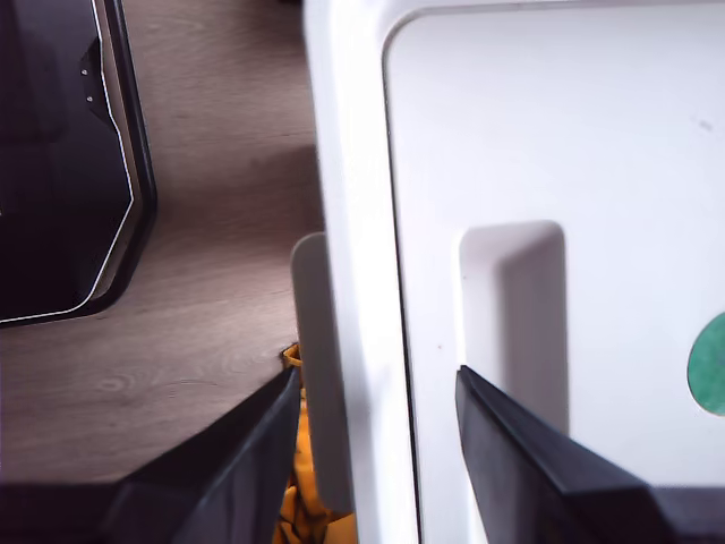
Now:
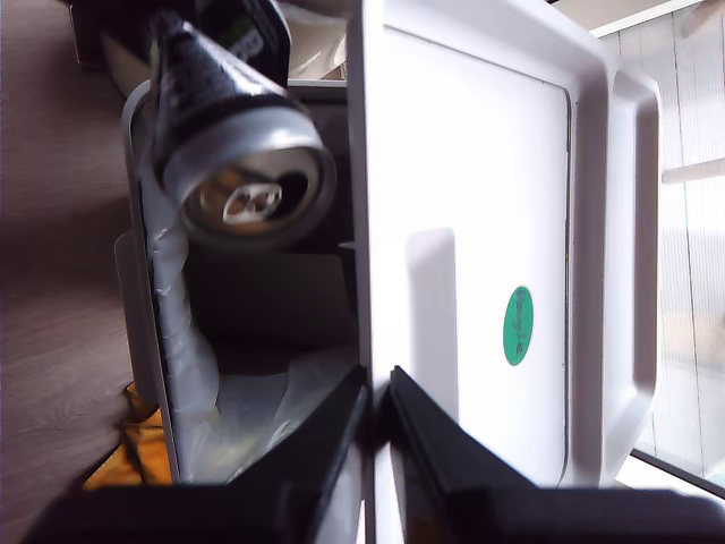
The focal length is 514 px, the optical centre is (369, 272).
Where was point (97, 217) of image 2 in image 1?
[276, 165]
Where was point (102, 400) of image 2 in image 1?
[258, 361]
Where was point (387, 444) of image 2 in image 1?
moved
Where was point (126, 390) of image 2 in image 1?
[282, 354]
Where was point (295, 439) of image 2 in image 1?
on the gripper
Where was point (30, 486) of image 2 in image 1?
[180, 435]
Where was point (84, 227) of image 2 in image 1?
[261, 175]
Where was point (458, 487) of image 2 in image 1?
on the gripper
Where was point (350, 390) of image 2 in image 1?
on the gripper
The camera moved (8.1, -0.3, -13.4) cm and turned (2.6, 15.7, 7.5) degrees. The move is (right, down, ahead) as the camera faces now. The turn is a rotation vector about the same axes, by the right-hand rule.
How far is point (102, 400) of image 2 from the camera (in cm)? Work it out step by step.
Same point in image 1: (258, 361)
Lens distortion: small
Without the rotation = (258, 361) rotated by (-2.6, -15.7, -7.5) degrees = (112, 421)
Parallax in y = 421 - 400 = 21 px
Pixels from centre = 421 - 272 = 149 px
Depth = (focal length * move down - pixels from centre * move ahead) / parallax = (514 * (-0.3) - 149 * (-13.4)) / 21 = (-154.2 - (-1996.6)) / 21 = 1842.4 / 21 = 87.7 cm
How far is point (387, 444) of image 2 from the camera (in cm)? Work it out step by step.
Same point in image 1: it moved, so can't triangulate
Depth: about 12.4 cm
